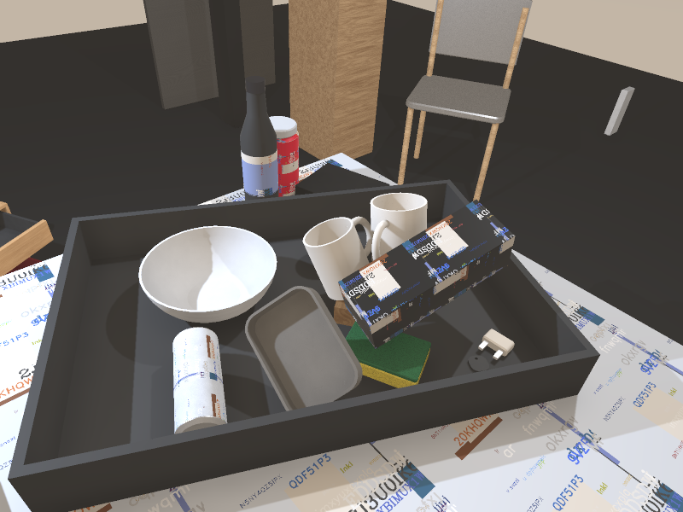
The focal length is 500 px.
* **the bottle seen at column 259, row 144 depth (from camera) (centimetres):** 79.5
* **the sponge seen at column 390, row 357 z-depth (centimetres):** 60.4
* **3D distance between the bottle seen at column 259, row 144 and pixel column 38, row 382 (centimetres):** 45.8
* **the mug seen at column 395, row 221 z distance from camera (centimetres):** 64.0
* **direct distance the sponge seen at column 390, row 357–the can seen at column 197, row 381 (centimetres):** 22.5
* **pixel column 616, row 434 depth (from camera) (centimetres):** 57.1
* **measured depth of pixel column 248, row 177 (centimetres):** 83.8
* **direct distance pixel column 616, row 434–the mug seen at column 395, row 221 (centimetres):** 35.7
